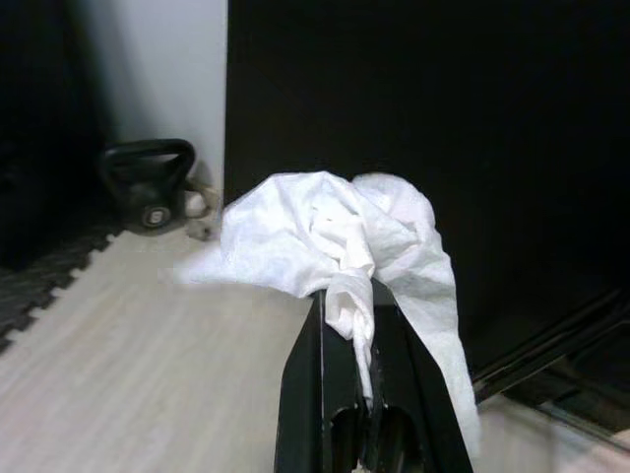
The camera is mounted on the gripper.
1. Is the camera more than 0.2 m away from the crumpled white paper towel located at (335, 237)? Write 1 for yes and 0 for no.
0
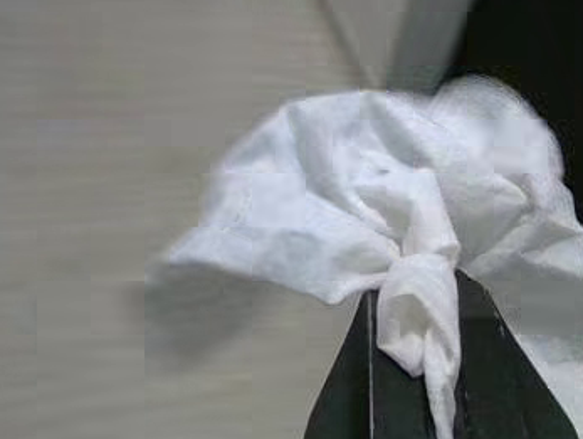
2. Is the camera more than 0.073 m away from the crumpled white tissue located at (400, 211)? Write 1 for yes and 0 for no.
1
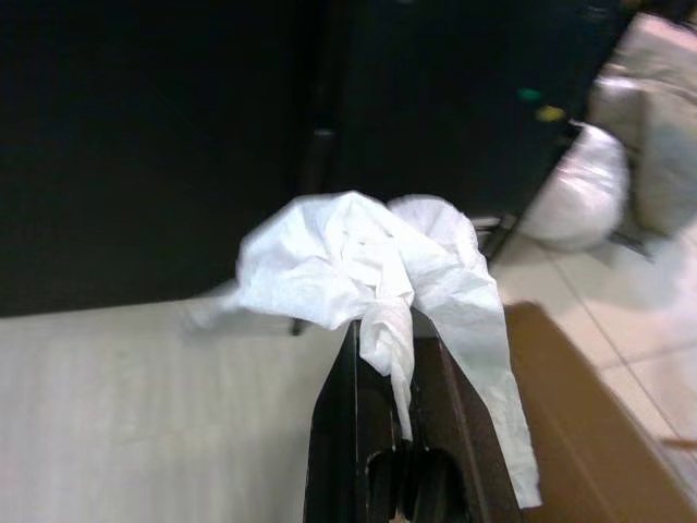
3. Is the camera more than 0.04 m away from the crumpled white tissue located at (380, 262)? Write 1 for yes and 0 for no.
1
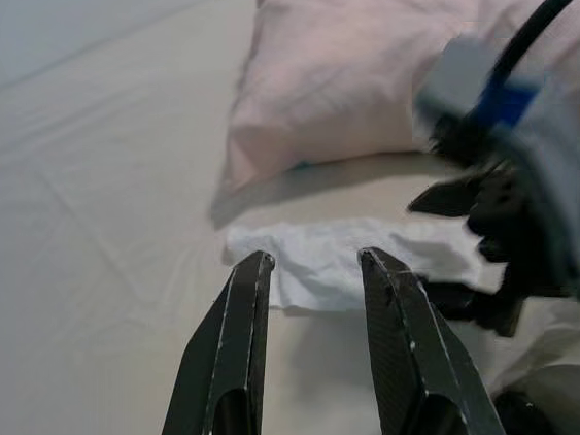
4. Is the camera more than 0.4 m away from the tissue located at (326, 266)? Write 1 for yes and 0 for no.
0
